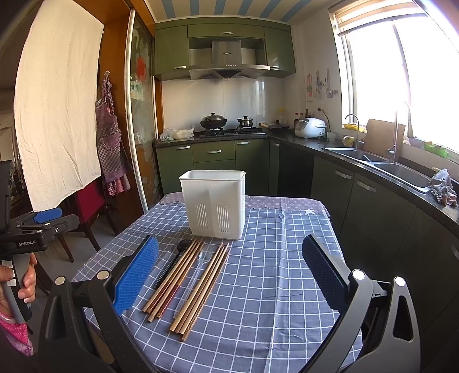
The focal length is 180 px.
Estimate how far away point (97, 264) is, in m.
0.321
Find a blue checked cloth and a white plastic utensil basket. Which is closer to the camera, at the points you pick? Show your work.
Blue checked cloth: at (265, 318), depth ≈ 22.3 cm
White plastic utensil basket: at (214, 196), depth ≈ 38.2 cm
Comparison: 22.3 < 38.2
Closer to the camera: blue checked cloth
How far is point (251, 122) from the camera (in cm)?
209.0
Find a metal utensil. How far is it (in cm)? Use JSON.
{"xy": [184, 244], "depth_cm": 41.2}
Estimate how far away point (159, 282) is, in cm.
29.9
